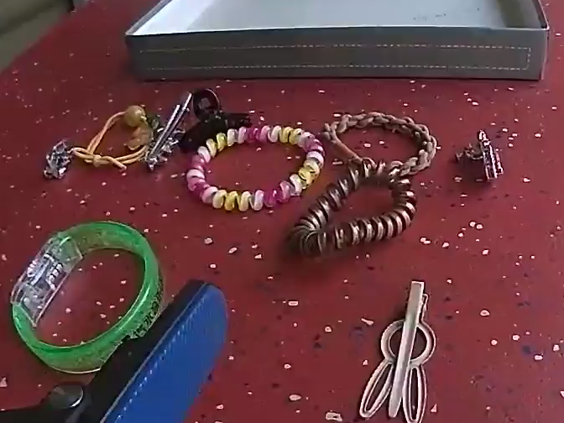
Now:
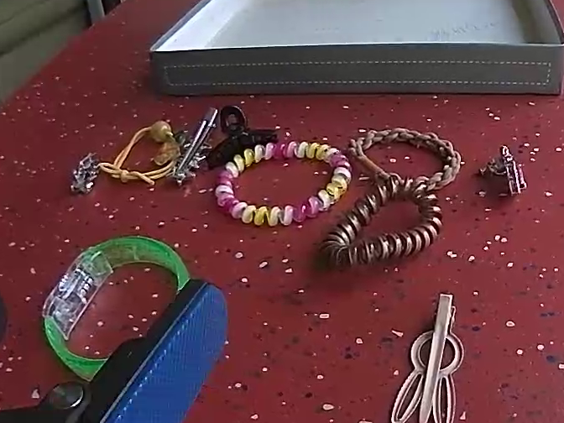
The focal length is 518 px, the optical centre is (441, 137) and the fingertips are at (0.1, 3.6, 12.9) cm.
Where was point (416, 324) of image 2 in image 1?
[387, 312]
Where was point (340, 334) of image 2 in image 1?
[309, 322]
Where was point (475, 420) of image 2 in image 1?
[447, 412]
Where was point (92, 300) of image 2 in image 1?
[61, 286]
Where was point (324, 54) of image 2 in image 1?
[301, 38]
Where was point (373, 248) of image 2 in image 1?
[342, 233]
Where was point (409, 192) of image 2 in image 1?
[382, 177]
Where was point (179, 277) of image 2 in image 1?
[147, 263]
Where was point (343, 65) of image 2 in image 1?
[321, 49]
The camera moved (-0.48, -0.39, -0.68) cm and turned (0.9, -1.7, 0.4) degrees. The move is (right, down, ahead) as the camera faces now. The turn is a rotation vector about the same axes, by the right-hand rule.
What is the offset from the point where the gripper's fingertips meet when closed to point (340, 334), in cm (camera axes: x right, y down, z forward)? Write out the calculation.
In image 1: (309, 322)
Lens distortion: too large to triangulate
Depth by eye ≈ 19.1 cm
Right of the camera ≈ -4.0 cm
Down from the camera ≈ 7.8 cm
From the fingertips = (right, down, depth) - fingertips = (-4.0, 7.8, 19.1) - (0.1, 3.6, 12.9) = (-4.1, 4.2, 6.2) cm
Between the fingers? no
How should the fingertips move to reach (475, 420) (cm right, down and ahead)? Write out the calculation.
In image 1: (447, 412)
Lens distortion: too large to triangulate
Depth by eye ≈ 16.1 cm
Right of the camera ≈ 1.2 cm
Down from the camera ≈ 9.8 cm
From the fingertips = (right, down, depth) - fingertips = (1.2, 9.8, 16.1) - (0.1, 3.6, 12.9) = (1.1, 6.2, 3.2) cm
Between the fingers? no
